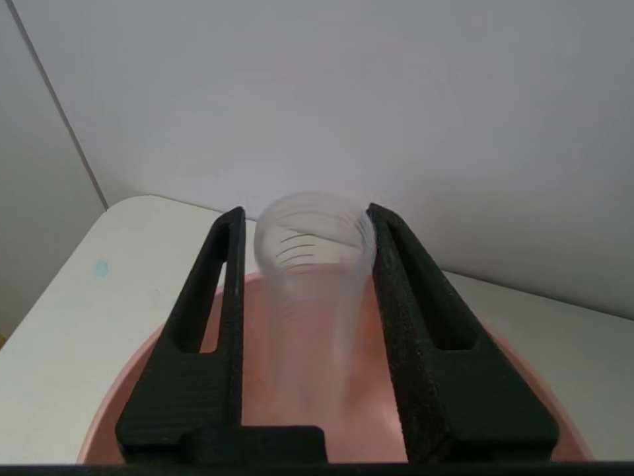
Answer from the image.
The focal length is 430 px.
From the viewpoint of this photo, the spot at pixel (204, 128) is 0.212 m away.
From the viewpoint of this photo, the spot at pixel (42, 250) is 0.384 m away.
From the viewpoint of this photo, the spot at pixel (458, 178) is 0.204 m away.
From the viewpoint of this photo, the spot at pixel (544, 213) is 0.211 m away.
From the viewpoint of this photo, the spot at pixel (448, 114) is 0.178 m away.
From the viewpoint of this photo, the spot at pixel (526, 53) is 0.152 m away.
